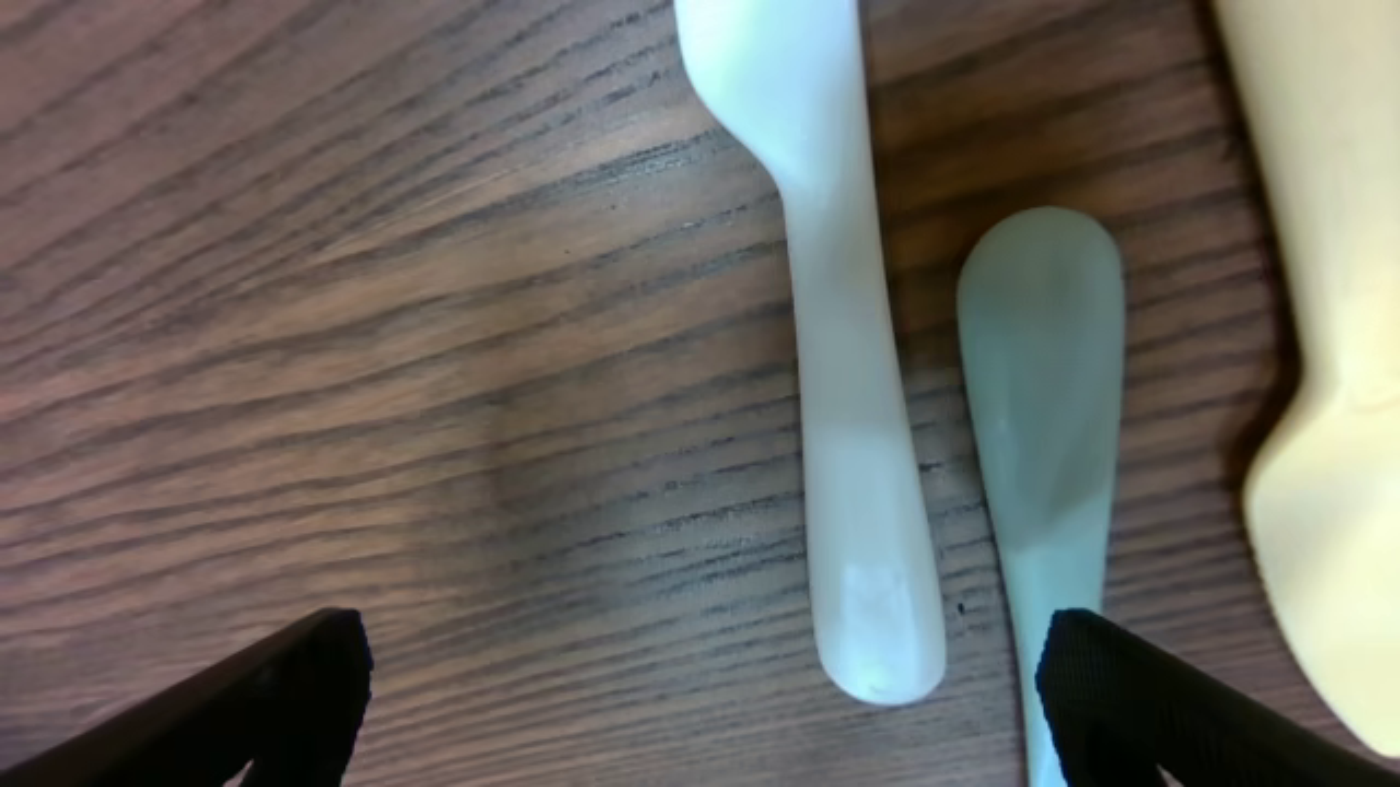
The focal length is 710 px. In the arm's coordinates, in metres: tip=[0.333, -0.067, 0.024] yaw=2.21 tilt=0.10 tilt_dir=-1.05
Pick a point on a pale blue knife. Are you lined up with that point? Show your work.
Pale blue knife: at (1046, 440)
Spot straight below the gripper: (712, 514)
Error right in the picture ≈ 0.051 m
Error up in the picture ≈ 0.020 m
Picture right, in the arm's axes = (cos(yaw), sin(yaw)) = (cos(2.21), sin(2.21)) = (-0.597, 0.803)
Picture up, in the arm's axes = (-sin(yaw), cos(yaw)) = (-0.803, -0.597)
Move = error right × picture right + error up × picture up = 0.051 × (-0.597, 0.803) + 0.020 × (-0.803, -0.597) = (-0.047, 0.029) m
Target = tip + move = (0.333, -0.067) + (-0.047, 0.029) = (0.286, -0.038) m
Distance to move = √((-0.047)² + 0.029²) = 0.055 m
Lined up (within 0.02 m)? 0.055 ≥ 0.02, so no
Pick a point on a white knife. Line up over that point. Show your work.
White knife: at (849, 329)
Spot straight below the gripper: (712, 514)
Error right in the picture ≈ 0.020 m
Error up in the picture ≈ 0.035 m
Picture right, in the arm's axes = (cos(yaw), sin(yaw)) = (cos(2.21), sin(2.21)) = (-0.597, 0.803)
Picture up, in the arm's axes = (-sin(yaw), cos(yaw)) = (-0.803, -0.597)
Move = error right × picture right + error up × picture up = 0.020 × (-0.597, 0.803) + 0.035 × (-0.803, -0.597) = (-0.040, -0.005) m
Target = tip + move = (0.333, -0.067) + (-0.040, -0.005) = (0.293, -0.072) m
Distance to move = √((-0.040)² + (-0.005)²) = 0.040 m
Lined up to begin with (within 0.02 m)? 0.040 ≥ 0.02, so no
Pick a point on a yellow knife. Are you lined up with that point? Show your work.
Yellow knife: at (1313, 329)
Spot straight below the gripper: (712, 514)
Error right in the picture ≈ 0.084 m
Error up in the picture ≈ 0.039 m
Picture right, in the arm's axes = (cos(yaw), sin(yaw)) = (cos(2.21), sin(2.21)) = (-0.597, 0.803)
Picture up, in the arm's axes = (-sin(yaw), cos(yaw)) = (-0.803, -0.597)
Move = error right × picture right + error up × picture up = 0.084 × (-0.597, 0.803) + 0.039 × (-0.803, -0.597) = (-0.081, 0.044) m
Target = tip + move = (0.333, -0.067) + (-0.081, 0.044) = (0.252, -0.023) m
Distance to move = √((-0.081)² + 0.044²) = 0.092 m
Lined up (within 0.02 m)? 0.092 ≥ 0.02, so no
